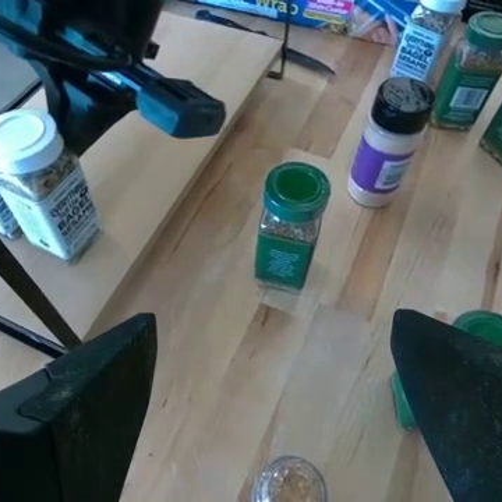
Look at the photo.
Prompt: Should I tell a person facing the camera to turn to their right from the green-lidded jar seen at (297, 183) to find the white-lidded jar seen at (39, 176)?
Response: yes

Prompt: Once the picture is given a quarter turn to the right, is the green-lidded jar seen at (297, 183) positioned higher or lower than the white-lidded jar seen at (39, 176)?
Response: lower

